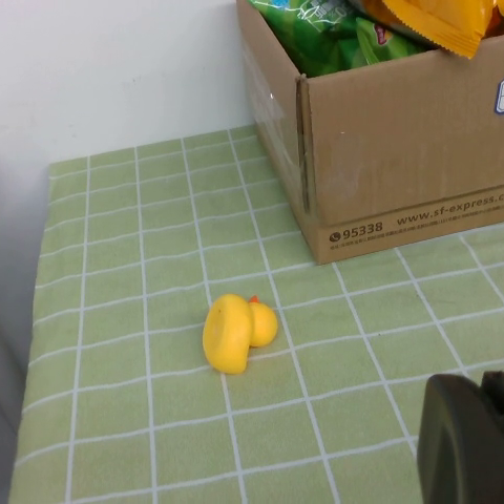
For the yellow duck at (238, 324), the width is 0.051 metres.
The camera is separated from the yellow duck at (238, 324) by 0.399 metres.
